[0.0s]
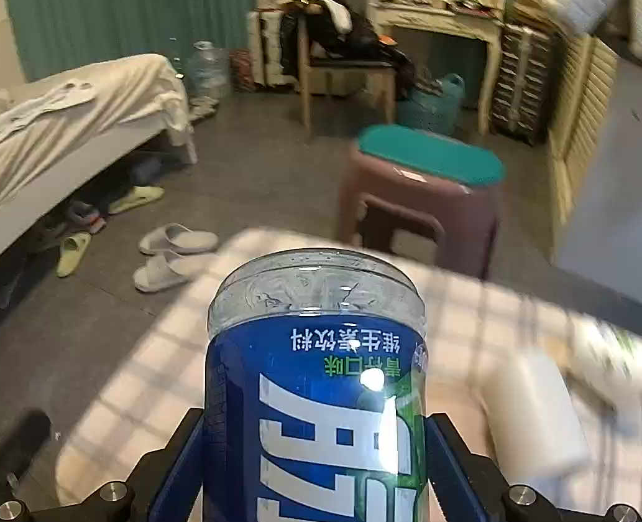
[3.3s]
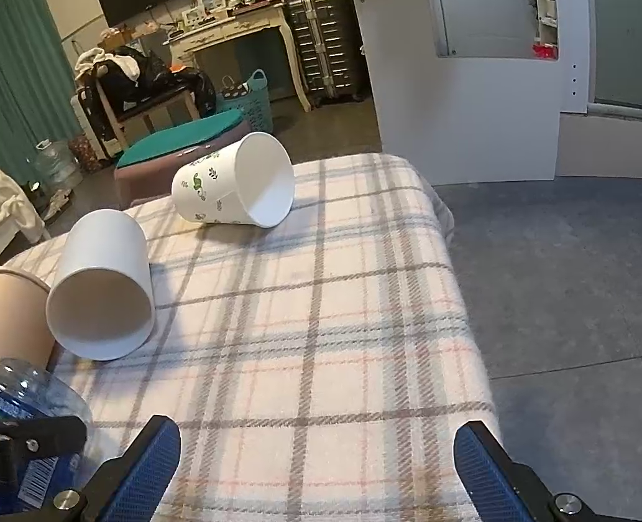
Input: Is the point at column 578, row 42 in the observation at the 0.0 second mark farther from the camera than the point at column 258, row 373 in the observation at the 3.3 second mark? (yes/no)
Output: Yes
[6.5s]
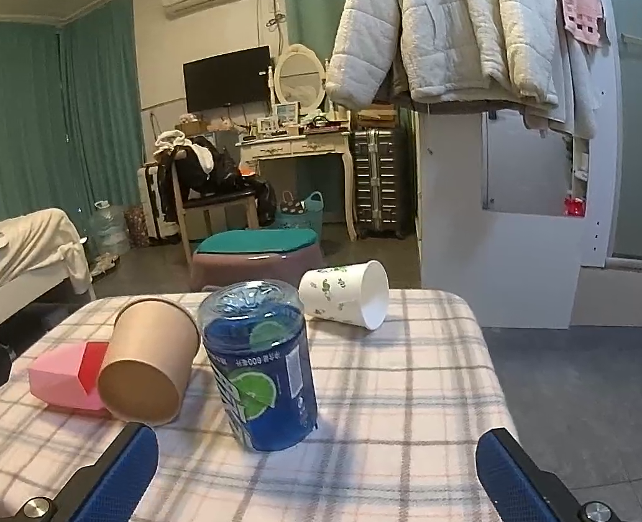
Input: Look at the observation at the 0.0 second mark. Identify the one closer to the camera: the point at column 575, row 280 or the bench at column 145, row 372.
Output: The bench at column 145, row 372
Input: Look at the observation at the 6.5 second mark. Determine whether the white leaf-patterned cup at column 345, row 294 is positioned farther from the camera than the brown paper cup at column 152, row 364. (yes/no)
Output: Yes
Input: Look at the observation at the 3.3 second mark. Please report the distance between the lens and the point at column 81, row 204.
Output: 2.12 m
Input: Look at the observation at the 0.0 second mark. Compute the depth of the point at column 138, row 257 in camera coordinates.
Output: 1.27 m
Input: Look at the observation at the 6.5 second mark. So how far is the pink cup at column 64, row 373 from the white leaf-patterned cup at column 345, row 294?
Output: 0.28 m
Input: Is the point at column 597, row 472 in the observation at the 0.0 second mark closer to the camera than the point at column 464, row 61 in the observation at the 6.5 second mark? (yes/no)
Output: Yes
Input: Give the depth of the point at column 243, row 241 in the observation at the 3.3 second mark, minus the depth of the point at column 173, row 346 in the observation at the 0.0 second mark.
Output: -0.07 m
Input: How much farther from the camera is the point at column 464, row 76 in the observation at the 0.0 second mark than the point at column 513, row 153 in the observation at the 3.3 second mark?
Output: 0.98 m
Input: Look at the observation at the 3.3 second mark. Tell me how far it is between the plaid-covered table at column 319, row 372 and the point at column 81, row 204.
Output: 2.51 m
